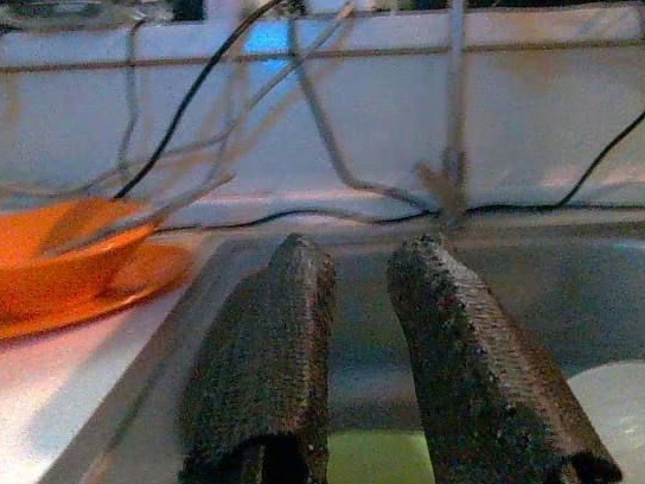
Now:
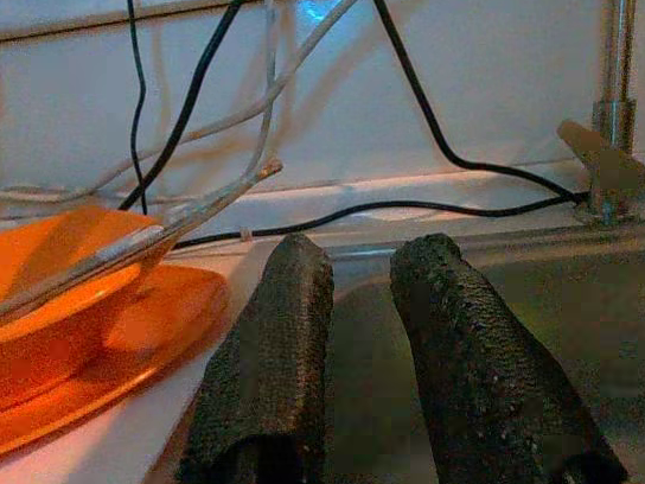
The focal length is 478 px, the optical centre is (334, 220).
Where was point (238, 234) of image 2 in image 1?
[195, 227]
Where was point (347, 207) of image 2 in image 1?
[279, 210]
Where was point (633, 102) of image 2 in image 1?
[465, 153]
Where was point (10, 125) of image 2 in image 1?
[20, 133]
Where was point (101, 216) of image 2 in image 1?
[105, 203]
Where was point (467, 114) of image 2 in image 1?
[364, 151]
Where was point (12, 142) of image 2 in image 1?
[20, 147]
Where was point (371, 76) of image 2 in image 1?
[299, 121]
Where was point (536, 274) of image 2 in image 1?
hidden
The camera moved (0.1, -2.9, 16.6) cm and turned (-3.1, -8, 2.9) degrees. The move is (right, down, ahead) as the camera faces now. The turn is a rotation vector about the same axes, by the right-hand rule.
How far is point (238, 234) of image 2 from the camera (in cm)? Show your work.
Same point in image 1: (195, 227)
Lens distortion: small
Without the rotation = (195, 227) rotated by (3.1, 8, -2.9) degrees = (265, 206)
Disparity in y = 206 - 234 = -28 px
Pixels from centre = 206 - 220 = -14 px
Depth = (focal length * move down - pixels from centre * move ahead) / disparity = (478 * (-2.9) - (-14) * 16.6) / (-28) = (-1386.2 - (-232.4)) / (-28) = -1153.8 / (-28) = 41.2 cm
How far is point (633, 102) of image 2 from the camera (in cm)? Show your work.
Same point in image 1: (465, 153)
Lens distortion: small
Without the rotation = (465, 153) rotated by (3.1, 8, -2.9) degrees = (537, 114)
Disparity in x = 537 - 633 = -96 px
Pixels from centre = 537 - 334 = 203 px
Depth = (focal length * move right - pixels from centre * move ahead) / disparity = (478 * 0.1 - 203 * 16.6) / (-96) = (47.8 - 3369.8) / (-96) = -3322 / (-96) = 34.6 cm
